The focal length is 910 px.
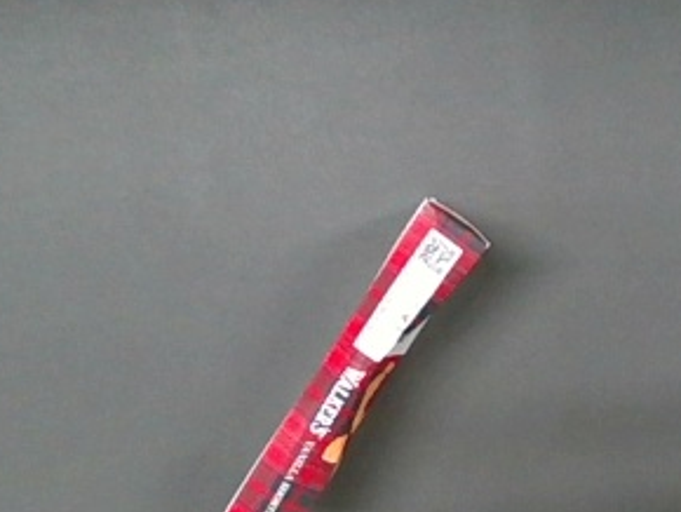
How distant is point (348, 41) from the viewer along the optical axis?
1.815 feet

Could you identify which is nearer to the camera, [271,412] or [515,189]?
[515,189]

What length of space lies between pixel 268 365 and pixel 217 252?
7.5 centimetres

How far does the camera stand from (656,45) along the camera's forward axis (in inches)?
20.93

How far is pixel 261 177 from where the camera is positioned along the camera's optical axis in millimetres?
562

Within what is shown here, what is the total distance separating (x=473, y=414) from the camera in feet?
1.820

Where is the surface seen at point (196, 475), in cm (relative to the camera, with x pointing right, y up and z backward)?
(-9.0, -13.9, -57.8)

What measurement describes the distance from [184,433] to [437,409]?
159 millimetres

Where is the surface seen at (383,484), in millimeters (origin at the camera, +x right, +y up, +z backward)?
(27, -144, -564)

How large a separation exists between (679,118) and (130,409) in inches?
14.92

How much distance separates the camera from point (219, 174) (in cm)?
56.5

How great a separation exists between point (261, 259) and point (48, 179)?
135mm

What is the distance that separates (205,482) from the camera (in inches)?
22.81

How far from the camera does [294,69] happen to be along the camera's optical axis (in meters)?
0.557

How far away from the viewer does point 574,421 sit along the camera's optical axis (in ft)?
1.800

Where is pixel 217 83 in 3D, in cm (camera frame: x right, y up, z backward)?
(-7.0, 10.0, -56.3)

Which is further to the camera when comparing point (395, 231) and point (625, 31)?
point (395, 231)

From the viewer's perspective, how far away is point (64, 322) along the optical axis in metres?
0.581

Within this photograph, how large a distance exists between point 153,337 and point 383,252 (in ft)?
0.494

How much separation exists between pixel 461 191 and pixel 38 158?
9.95 inches

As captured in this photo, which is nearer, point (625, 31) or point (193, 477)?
point (625, 31)
